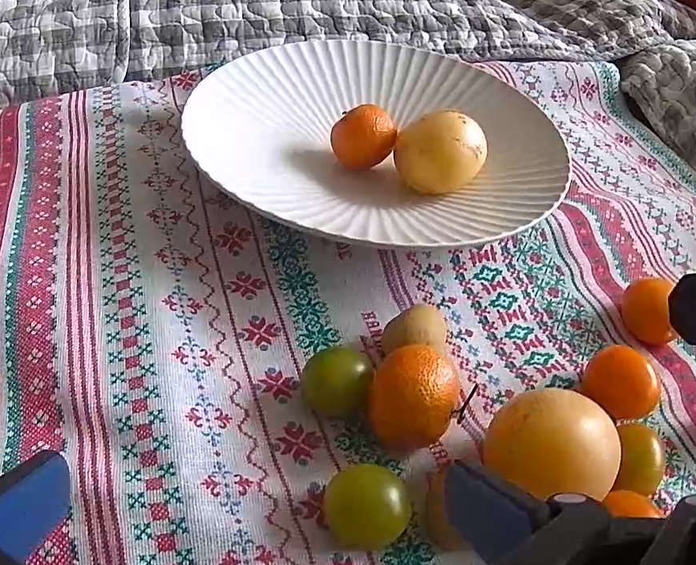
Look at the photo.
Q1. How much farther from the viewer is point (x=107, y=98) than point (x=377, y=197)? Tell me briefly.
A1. Point (x=107, y=98) is 4.8 cm farther back.

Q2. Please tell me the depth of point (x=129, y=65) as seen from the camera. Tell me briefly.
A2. Close to 38.7 cm.

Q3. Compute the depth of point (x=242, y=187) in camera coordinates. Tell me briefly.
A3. It's roughly 27.0 cm from the lens.

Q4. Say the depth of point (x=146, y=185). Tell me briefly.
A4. 30.4 cm, roughly.

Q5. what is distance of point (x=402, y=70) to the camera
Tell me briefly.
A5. It's roughly 38.2 cm from the lens.

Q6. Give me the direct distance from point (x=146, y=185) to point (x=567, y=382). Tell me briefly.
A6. Approximately 23.2 cm.

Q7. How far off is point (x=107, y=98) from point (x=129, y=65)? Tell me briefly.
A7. It comes to 4.0 cm.

